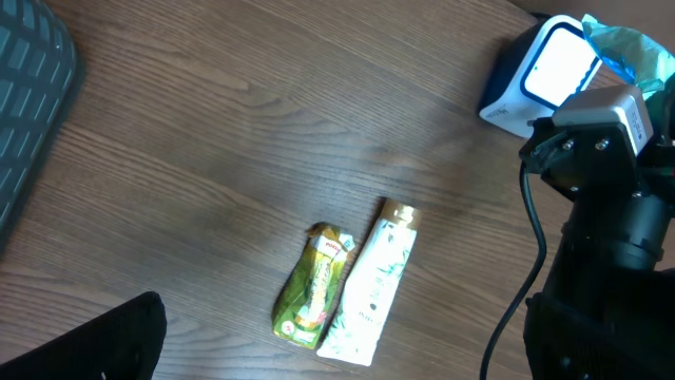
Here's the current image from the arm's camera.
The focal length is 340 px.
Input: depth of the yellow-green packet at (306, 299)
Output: 378 mm.
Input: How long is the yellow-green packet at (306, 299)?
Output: 136 mm.
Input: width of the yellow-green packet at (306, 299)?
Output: 54 mm.
